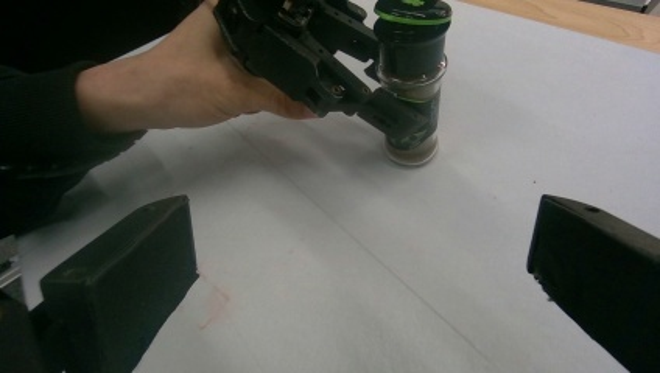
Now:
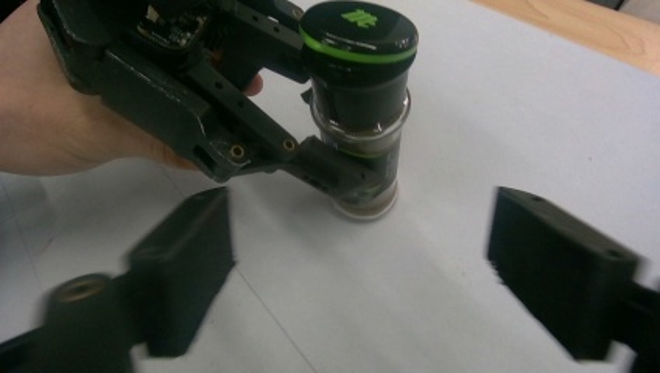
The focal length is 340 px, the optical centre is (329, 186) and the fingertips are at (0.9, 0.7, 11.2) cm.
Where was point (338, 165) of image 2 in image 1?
[398, 106]
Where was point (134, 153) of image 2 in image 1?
[257, 105]
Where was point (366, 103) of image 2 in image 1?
[417, 56]
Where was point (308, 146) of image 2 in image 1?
[378, 93]
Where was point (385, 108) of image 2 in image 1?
[429, 61]
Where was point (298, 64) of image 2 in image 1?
[362, 46]
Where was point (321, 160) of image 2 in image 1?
[386, 103]
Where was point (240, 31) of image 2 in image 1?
[327, 22]
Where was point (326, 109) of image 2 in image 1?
[388, 67]
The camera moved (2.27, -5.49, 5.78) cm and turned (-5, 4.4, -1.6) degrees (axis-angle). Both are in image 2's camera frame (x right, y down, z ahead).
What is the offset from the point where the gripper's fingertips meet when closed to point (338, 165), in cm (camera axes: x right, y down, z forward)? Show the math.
In image 1: (398, 106)
Lens distortion: small
Without the rotation = (398, 106) rotated by (5, -4.4, 1.6) degrees = (375, 77)
Parallax in y = 77 − 165 = -88 px
Pixels from centre = 77 − 186 = -109 px
Depth = (focal length × move down − pixels from centre × move ahead) ÷ parallax = (340 × (-5.49) − (-109) × 5.78) ÷ (-88) = (-1866.6 − (-630.02)) ÷ (-88) = -1236.58 ÷ (-88) = 14.1 cm
Right of the camera = (x − centre x) × depth ÷ focal length = (338 − 329) × 14.1 ÷ 340 = 0.4 cm
Down from the camera = (y − centre y) × depth ÷ focal length = (165 − 186) × 14.1 ÷ 340 = -0.9 cm
From the fingertips = (right, down, depth) − fingertips = (0.4, -0.9, 14.1) − (0.9, 0.7, 11.2) = (-0.5, -1.6, 2.9) cm
Between the fingers? no
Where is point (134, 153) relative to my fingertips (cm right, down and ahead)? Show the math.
In image 1: (257, 105)
Lens distortion: small
Without the rotation = (257, 105) rotated by (5, -4.4, 1.6) degrees = (230, 68)
Parallax in x = 230 − 134 = 96 px
Pixels from centre = 230 − 329 = -99 px
Depth = (focal length × move right − pixels from centre × move ahead) ÷ parallax = (340 × 2.27 − (-99) × 5.78) ÷ 96 = (771.8 − (-572.22)) ÷ 96 = 1344.02 ÷ 96 = 14.0 cm
Right of the camera = (x − centre x) × depth ÷ focal length = (134 − 329) × 14.0 ÷ 340 = -8.0 cm
Down from the camera = (y − centre y) × depth ÷ focal length = (153 − 186) × 14.0 ÷ 340 = -1.4 cm
From the fingertips = (right, down, depth) − fingertips = (-8.0, -1.4, 14.0) − (0.9, 0.7, 11.2) = (-8.9, -2.1, 2.8) cm
Between the fingers? no
